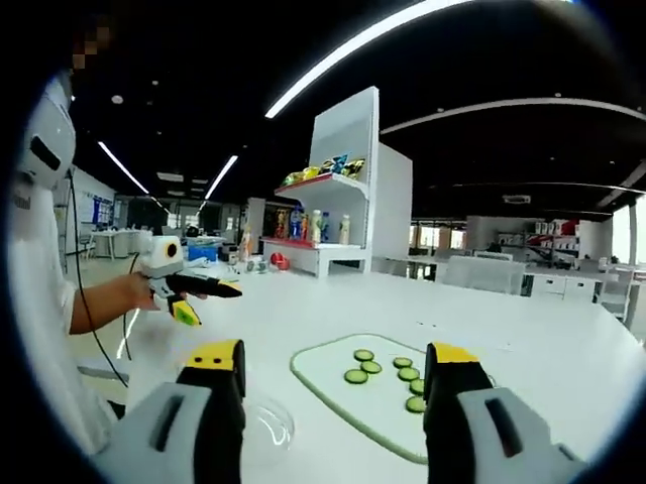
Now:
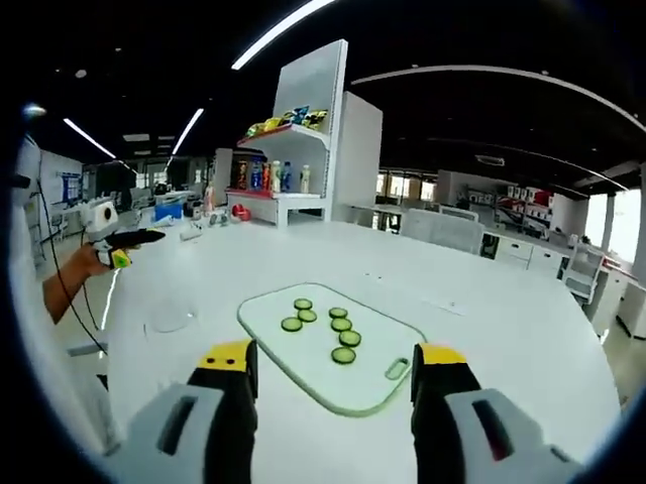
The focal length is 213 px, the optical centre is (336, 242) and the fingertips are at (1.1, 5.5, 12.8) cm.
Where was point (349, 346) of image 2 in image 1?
[420, 394]
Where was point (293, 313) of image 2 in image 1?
[355, 364]
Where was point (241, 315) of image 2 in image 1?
[296, 365]
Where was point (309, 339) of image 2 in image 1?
[378, 391]
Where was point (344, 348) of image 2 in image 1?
[417, 397]
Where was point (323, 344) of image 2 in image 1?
[394, 395]
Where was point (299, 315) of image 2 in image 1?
[362, 366]
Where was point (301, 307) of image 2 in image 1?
[362, 358]
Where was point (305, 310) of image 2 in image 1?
[367, 361]
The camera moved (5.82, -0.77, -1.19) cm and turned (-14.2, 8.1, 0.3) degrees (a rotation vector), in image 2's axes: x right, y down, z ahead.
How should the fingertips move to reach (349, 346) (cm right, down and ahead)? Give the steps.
Match in image 1: (420, 394)
Lens distortion: too large to triangulate
Depth by eye ≈ 27.2 cm
Right of the camera ≈ 1.8 cm
Down from the camera ≈ 14.6 cm
Offset = (right, down, depth) − fingertips = (1.8, 14.6, 27.2) − (1.1, 5.5, 12.8) = (0.7, 9.1, 14.4) cm
Between the fingers? no
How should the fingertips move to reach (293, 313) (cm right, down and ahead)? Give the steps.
Match in image 1: (355, 364)
Lens distortion: too large to triangulate
Depth by eye ≈ 34.1 cm
Right of the camera ≈ -7.3 cm
Down from the camera ≈ 12.0 cm
Offset = (right, down, depth) − fingertips = (-7.3, 12.0, 34.1) − (1.1, 5.5, 12.8) = (-8.4, 6.5, 21.3) cm
Between the fingers? no
